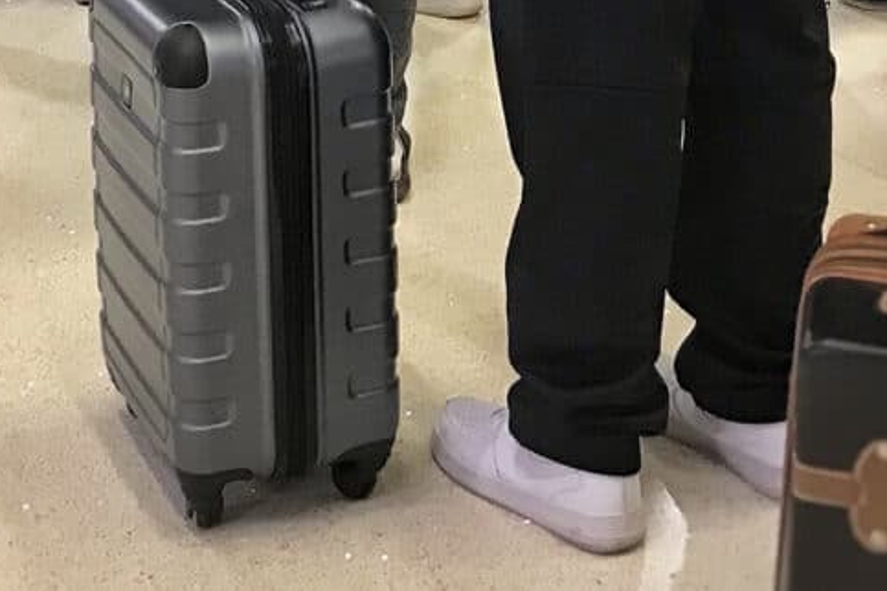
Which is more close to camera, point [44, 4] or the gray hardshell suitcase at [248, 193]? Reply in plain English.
The gray hardshell suitcase at [248, 193] is the nearer one.

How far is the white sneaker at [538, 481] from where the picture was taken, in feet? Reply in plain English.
It's 10.0 ft away.

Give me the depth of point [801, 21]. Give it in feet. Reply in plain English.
Estimated at 9.8 ft.

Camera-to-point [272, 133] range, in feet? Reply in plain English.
I'd say 9.6 ft.

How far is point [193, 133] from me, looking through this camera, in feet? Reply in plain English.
Looks like 9.5 ft.

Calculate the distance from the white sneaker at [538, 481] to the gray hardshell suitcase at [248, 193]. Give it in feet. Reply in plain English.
Around 1.4 ft, point to point.

